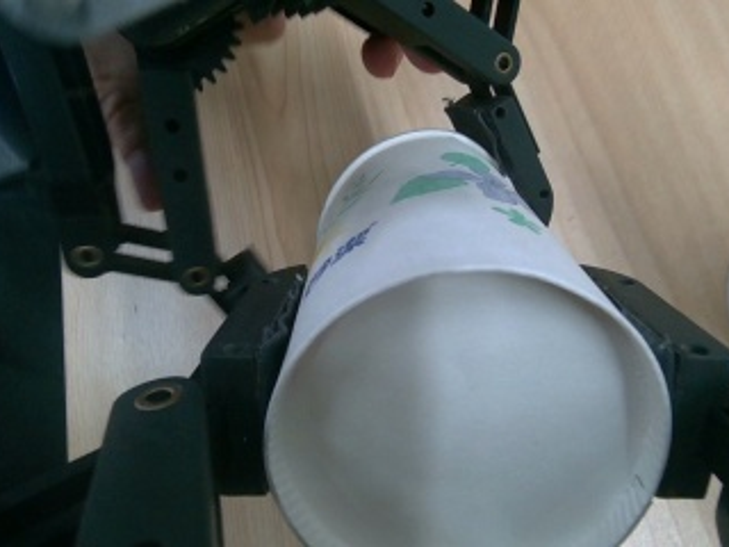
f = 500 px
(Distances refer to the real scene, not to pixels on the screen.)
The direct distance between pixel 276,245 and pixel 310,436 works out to 137 mm.
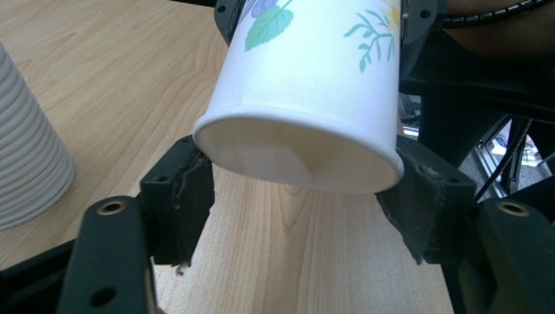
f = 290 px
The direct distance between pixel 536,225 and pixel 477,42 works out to 287 mm.
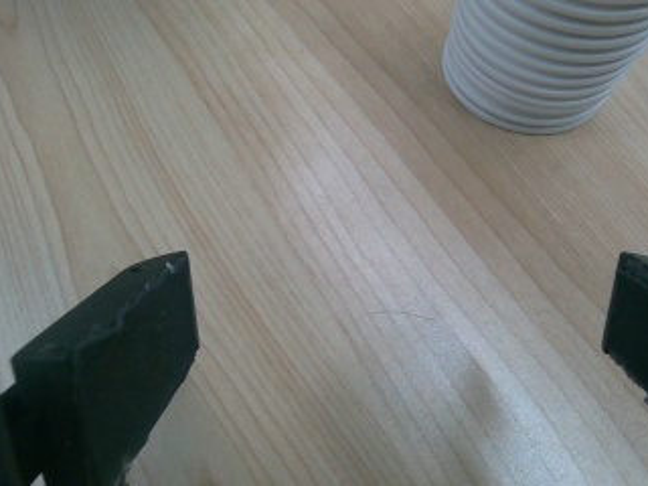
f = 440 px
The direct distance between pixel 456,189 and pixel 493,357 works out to 63 mm.
